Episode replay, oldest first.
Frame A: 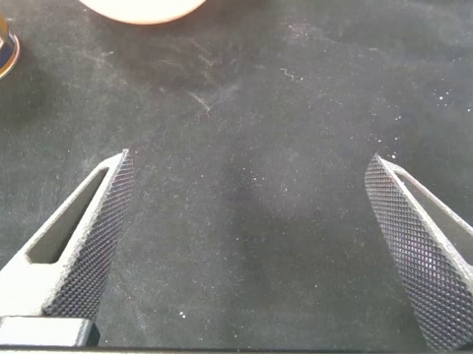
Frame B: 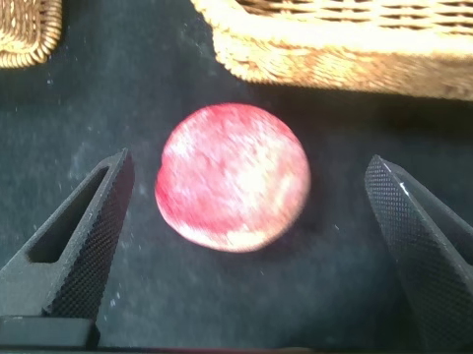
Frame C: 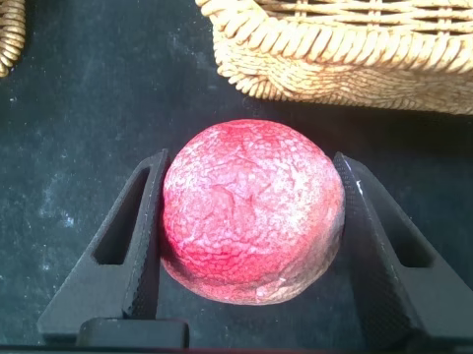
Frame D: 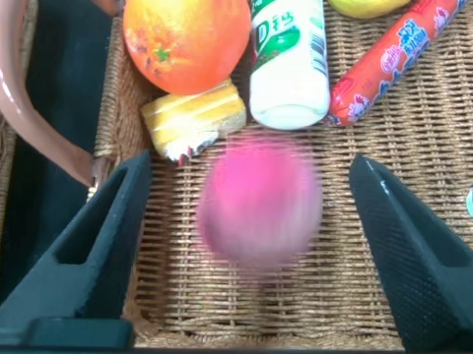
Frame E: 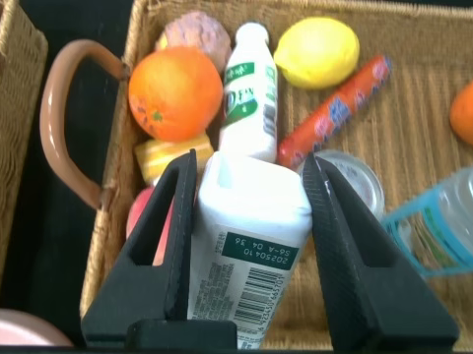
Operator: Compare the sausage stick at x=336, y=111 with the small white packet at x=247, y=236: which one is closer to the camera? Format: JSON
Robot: {"answer": "small white packet"}
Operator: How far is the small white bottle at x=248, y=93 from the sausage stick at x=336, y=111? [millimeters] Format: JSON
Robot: {"answer_mm": 87}
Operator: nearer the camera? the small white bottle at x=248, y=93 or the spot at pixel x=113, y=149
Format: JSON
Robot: {"answer": "spot at pixel x=113, y=149"}
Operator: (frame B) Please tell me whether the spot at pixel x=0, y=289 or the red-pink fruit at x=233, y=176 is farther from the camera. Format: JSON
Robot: {"answer": "red-pink fruit at x=233, y=176"}
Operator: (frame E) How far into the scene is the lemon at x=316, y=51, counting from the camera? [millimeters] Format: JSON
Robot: {"answer_mm": 295}
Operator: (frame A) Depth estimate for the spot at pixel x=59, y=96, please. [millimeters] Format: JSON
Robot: {"answer_mm": 231}
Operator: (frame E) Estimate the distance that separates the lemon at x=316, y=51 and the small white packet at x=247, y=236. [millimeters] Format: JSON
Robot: {"answer_mm": 240}
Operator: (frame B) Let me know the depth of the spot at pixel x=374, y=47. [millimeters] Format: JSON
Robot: {"answer_mm": 111}
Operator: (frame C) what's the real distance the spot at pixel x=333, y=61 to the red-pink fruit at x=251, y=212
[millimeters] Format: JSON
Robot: {"answer_mm": 47}
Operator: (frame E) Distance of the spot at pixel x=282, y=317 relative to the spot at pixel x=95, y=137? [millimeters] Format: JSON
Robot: {"answer_mm": 241}
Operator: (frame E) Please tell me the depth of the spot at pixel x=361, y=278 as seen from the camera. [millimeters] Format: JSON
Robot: {"answer_mm": 78}
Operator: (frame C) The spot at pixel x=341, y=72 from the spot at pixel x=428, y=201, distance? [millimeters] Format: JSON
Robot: {"answer_mm": 82}
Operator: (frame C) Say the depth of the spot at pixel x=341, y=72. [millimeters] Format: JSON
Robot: {"answer_mm": 108}
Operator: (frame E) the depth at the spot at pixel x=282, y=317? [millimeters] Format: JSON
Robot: {"answer_mm": 270}
